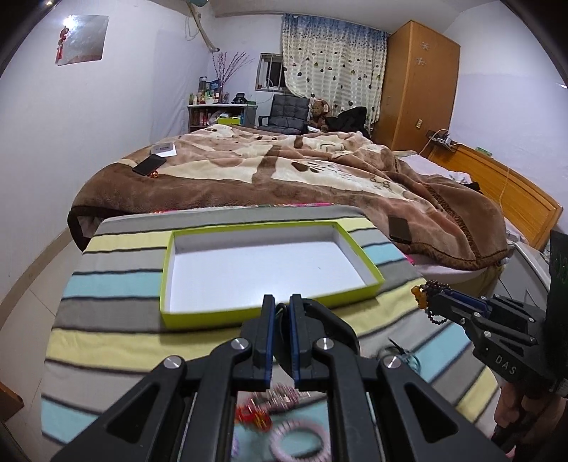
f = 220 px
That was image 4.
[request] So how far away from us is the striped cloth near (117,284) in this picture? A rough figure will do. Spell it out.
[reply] nine inches
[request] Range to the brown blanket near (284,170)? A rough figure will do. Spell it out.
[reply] thirty-four inches
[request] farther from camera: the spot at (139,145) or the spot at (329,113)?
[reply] the spot at (329,113)
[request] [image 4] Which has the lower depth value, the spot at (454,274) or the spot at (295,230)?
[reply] the spot at (295,230)
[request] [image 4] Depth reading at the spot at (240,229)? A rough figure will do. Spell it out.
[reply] thirteen inches
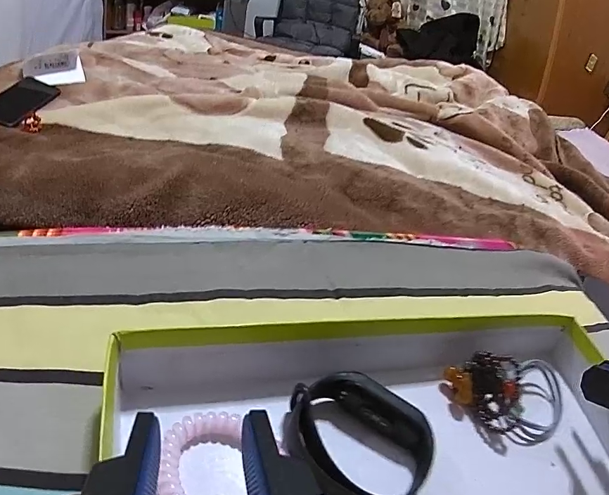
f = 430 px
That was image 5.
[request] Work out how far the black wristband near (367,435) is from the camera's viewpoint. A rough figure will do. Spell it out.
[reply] seven inches
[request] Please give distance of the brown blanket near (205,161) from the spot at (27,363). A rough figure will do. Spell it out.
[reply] fourteen inches
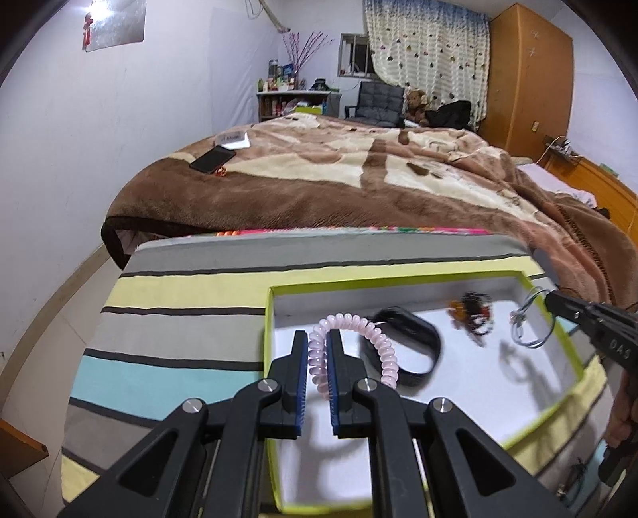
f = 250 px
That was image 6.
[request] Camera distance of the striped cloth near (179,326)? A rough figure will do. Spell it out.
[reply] seven inches
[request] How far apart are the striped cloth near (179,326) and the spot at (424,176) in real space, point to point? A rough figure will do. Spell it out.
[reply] twenty-nine inches
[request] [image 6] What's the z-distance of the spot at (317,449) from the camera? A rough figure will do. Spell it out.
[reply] five inches
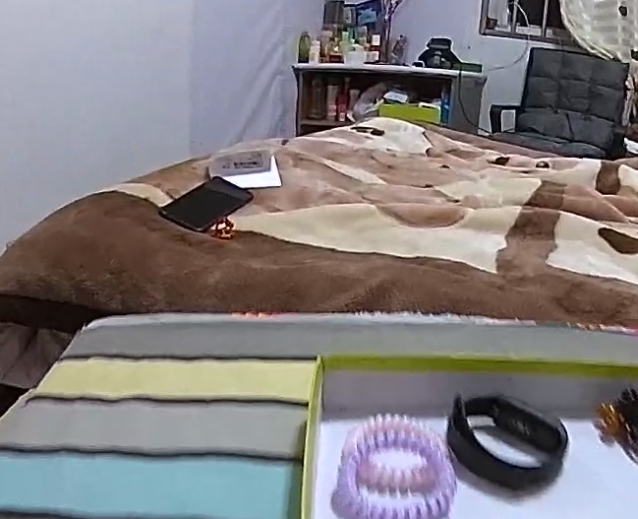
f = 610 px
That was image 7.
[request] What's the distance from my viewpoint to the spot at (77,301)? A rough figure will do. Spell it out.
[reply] twenty-eight inches
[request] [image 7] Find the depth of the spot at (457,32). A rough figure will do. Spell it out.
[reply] one hundred seven inches
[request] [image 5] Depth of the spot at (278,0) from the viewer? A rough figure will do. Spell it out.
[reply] ninety inches
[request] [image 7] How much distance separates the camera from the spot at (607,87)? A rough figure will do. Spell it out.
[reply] ninety-one inches
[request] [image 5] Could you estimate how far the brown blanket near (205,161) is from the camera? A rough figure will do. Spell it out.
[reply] nineteen inches
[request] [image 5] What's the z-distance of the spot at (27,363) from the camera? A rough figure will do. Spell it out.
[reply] six inches
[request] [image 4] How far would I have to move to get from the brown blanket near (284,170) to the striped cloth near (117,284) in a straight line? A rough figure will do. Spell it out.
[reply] twenty-nine inches
